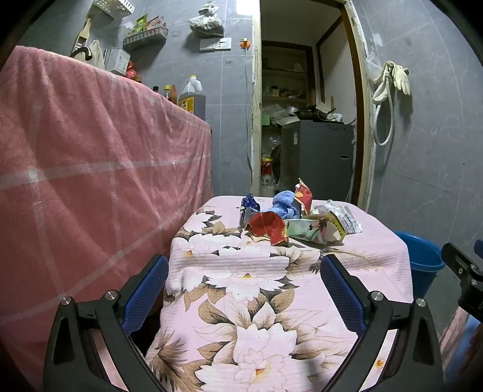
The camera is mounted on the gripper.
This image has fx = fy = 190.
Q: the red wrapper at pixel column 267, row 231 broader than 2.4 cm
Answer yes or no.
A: yes
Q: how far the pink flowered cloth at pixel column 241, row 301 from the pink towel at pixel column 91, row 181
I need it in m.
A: 0.201 m
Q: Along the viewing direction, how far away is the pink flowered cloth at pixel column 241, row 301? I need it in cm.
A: 18.2 cm
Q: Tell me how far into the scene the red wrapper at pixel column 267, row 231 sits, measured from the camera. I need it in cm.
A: 30.2 cm
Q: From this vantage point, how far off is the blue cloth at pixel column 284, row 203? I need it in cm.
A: 34.7 cm
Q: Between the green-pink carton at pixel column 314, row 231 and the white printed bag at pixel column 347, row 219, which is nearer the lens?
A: the green-pink carton
